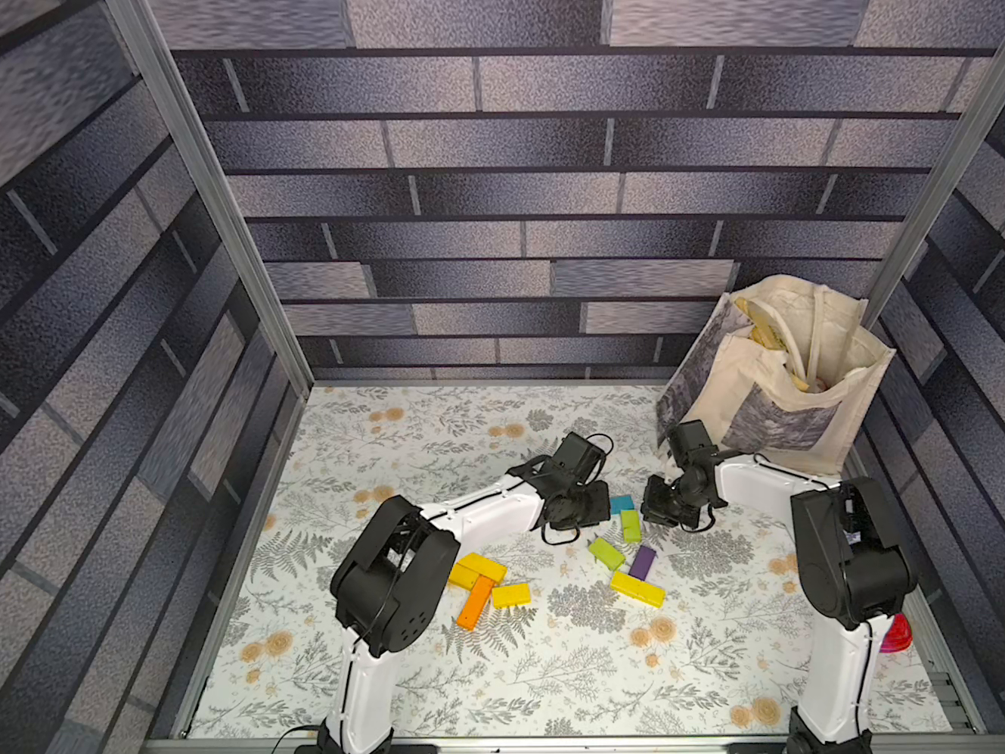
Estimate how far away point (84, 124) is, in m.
0.66
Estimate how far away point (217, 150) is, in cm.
87.7
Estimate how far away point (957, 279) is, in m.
0.90
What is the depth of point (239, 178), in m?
0.92
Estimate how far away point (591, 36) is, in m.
0.77
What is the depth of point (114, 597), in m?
0.71
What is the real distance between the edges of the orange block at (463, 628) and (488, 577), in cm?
9.0
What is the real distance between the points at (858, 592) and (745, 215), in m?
0.70
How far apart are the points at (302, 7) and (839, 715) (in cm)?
111.5
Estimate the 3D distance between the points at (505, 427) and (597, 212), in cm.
45.7
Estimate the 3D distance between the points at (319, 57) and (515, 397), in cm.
67.9
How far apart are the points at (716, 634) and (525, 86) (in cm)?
89.9
